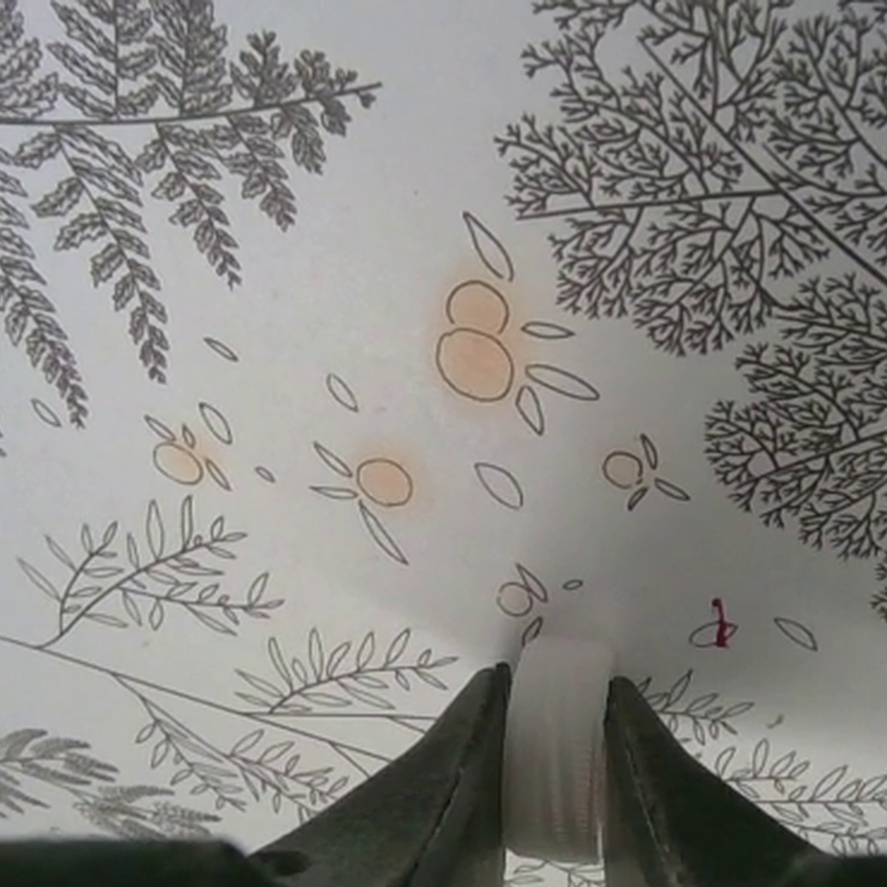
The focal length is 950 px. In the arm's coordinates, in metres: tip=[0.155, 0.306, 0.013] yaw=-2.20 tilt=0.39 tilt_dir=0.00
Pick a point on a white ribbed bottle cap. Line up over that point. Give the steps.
White ribbed bottle cap: at (562, 758)
Going straight down, the gripper lands at: (552, 692)
Error right in the image ≈ 0.005 m
Error up in the image ≈ -0.001 m
Image right, in the arm's axes = (cos(yaw), sin(yaw)) = (cos(-2.20), sin(-2.20)) = (-0.589, -0.808)
Image up, in the arm's axes = (-sin(yaw), cos(yaw)) = (0.808, -0.589)
Move = error right * image right + error up * image up = 0.005 * (-0.589, -0.808) + (-0.001) * (0.808, -0.589) = (-0.004, -0.003) m
Goal = tip + move = (0.155, 0.306) + (-0.004, -0.003) = (0.151, 0.303) m
Length of the move = sqrt((-0.004)^2 + (-0.003)^2) = 0.005 m
Lined up before the move (within 0.02 m)? 0.005 < 0.02, so yes
